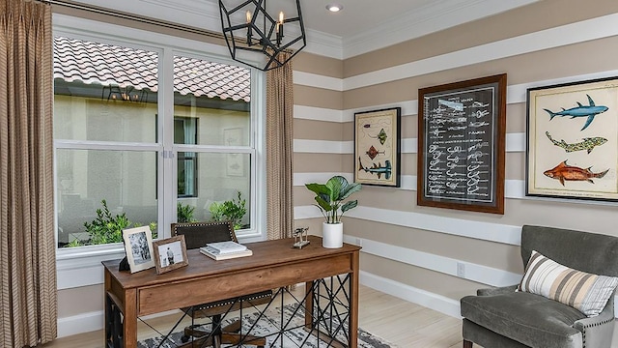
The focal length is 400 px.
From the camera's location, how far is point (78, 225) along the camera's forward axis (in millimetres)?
3328

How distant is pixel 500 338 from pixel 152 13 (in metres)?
3.63

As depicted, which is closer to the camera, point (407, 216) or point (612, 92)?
point (612, 92)

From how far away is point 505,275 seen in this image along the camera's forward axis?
325 centimetres

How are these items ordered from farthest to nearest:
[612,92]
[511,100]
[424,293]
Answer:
[424,293] > [511,100] > [612,92]

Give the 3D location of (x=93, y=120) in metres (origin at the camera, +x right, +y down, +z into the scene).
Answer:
(-1.80, -0.45, 3.35)

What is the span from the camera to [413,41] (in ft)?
13.1

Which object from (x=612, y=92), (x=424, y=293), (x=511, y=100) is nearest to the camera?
(x=612, y=92)

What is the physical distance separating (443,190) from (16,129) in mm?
3461

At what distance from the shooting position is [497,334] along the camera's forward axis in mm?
2453

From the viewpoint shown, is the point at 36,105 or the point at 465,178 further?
the point at 465,178

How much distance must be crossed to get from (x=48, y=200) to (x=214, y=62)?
193cm

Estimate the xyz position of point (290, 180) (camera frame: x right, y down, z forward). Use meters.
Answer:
(-0.20, 0.07, 4.25)

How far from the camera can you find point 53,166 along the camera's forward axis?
304cm

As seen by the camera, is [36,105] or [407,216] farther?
[407,216]

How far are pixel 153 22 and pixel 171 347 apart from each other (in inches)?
105

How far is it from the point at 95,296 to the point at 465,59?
12.3 feet

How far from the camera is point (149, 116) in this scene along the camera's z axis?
3607 mm

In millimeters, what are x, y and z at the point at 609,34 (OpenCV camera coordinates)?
(2016, -935, 2697)

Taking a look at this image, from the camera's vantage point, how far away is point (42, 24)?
2.95 metres

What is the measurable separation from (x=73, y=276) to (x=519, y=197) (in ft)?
11.8

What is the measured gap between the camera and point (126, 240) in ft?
6.87

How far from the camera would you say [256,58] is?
164 inches
